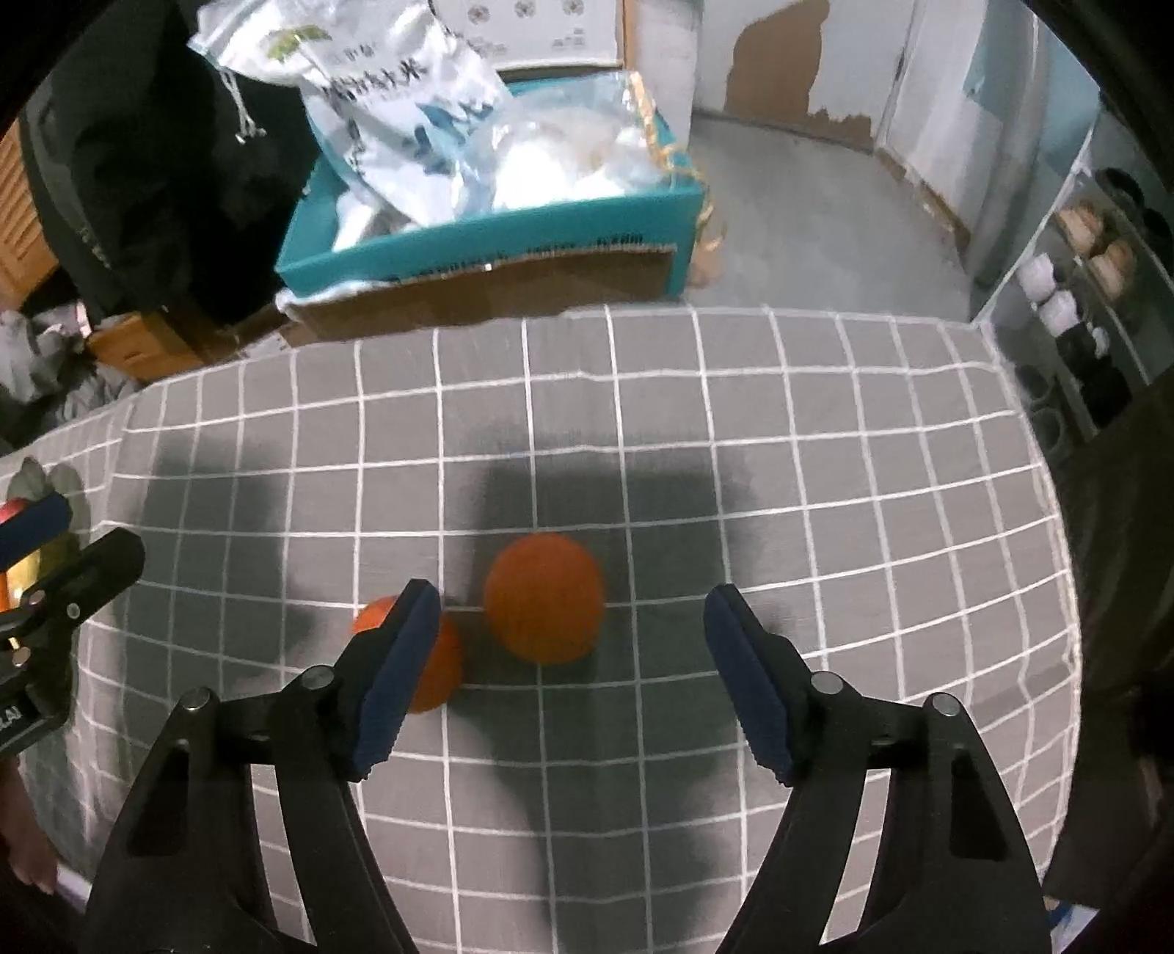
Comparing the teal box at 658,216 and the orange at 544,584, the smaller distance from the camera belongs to the orange.
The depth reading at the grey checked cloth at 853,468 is 7.2 in.
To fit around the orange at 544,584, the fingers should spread 1.6 in.
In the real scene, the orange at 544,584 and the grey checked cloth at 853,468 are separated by 6.0 in, point to point.
